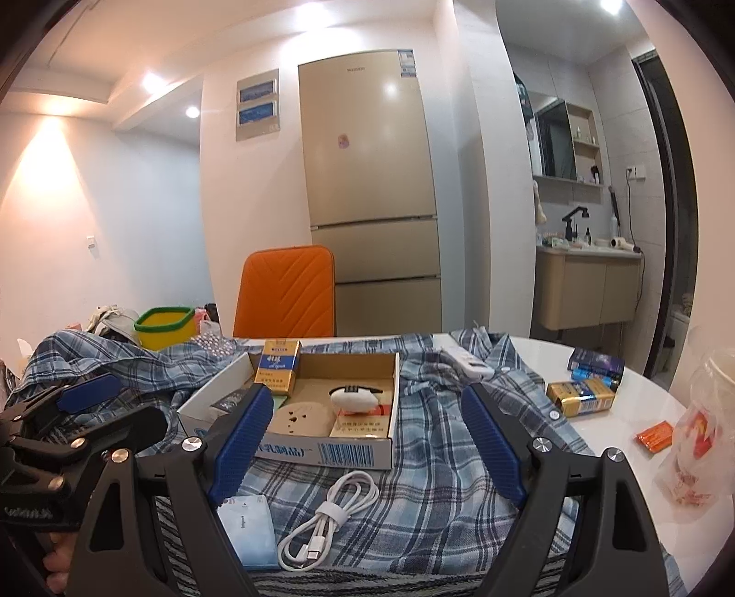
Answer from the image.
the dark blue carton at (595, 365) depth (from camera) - 313 mm
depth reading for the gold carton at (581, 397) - 247 mm
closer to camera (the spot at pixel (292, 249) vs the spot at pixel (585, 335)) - the spot at pixel (292, 249)
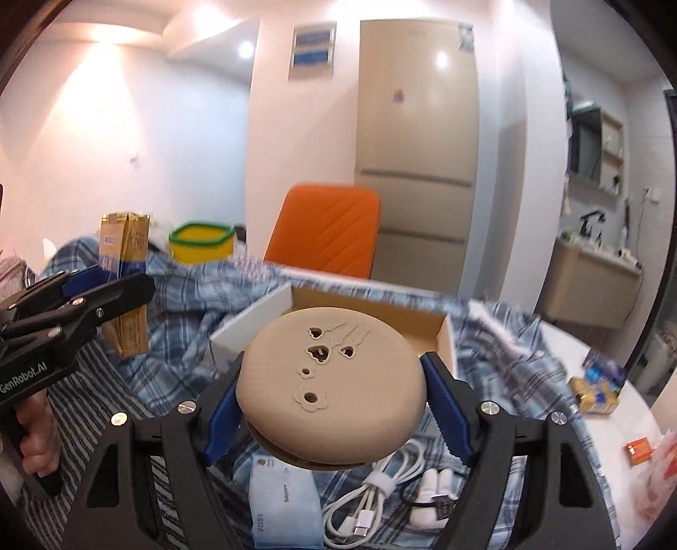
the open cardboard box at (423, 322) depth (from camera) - 346 mm
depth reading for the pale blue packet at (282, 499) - 116 mm
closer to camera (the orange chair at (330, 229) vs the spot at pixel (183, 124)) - the orange chair at (330, 229)
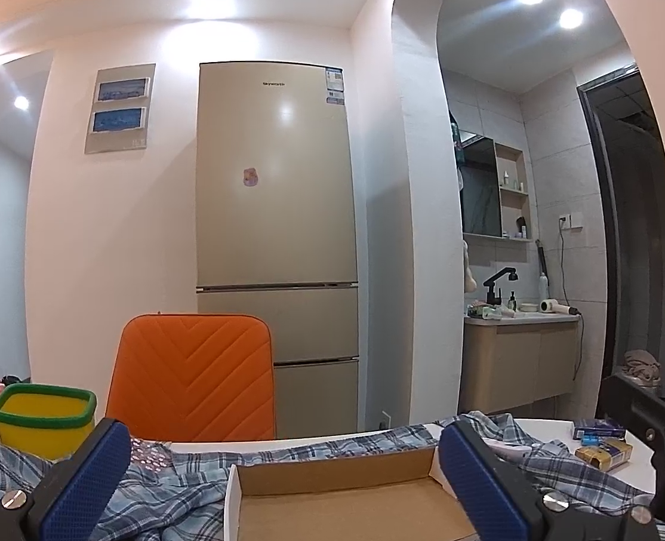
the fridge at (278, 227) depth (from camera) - 1146 mm
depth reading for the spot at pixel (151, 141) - 1507 mm
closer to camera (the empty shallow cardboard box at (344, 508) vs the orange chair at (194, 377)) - the empty shallow cardboard box
